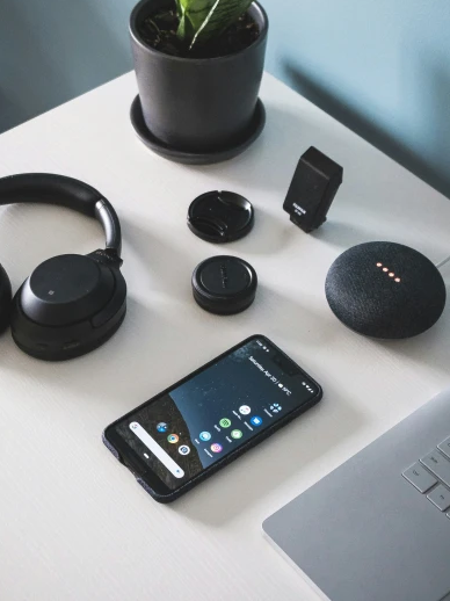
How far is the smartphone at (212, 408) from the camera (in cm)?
67.5
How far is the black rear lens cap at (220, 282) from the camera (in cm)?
75.1
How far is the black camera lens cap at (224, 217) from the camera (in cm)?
82.1
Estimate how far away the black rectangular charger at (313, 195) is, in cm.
79.1
